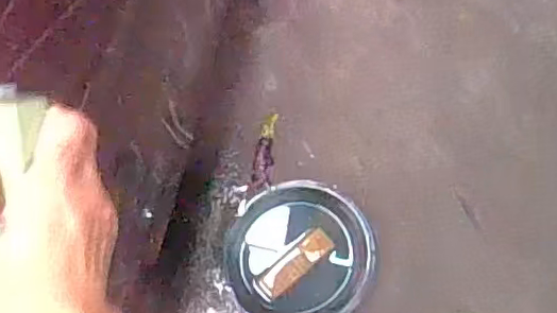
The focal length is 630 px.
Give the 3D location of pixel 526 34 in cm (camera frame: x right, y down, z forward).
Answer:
(53.9, -26.6, 136.6)

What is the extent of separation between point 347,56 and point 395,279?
486mm

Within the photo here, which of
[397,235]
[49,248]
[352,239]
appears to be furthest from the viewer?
[397,235]

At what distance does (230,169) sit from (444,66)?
550mm

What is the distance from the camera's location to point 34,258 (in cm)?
36.9

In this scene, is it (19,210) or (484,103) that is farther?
(484,103)

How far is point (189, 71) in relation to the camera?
4.369 ft

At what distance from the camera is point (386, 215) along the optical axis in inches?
52.18

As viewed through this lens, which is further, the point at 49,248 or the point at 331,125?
the point at 331,125

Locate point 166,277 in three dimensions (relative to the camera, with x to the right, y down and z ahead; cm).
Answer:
(-22.6, 24.5, 127.6)

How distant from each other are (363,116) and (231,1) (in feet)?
1.217

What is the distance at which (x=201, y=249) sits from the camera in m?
1.303

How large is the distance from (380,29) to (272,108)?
0.288 metres

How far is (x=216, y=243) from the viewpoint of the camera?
4.290 ft

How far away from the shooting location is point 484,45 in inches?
55.35

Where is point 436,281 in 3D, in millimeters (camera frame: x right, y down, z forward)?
(328, 260, 1303)

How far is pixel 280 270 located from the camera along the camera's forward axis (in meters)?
1.226

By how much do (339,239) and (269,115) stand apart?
325 millimetres

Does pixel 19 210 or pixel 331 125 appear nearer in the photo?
pixel 19 210

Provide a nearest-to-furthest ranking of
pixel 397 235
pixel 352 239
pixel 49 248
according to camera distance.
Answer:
1. pixel 49 248
2. pixel 352 239
3. pixel 397 235

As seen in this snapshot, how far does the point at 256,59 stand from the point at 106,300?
1.022 metres

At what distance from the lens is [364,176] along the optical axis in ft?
4.379

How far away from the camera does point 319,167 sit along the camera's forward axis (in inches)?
53.40
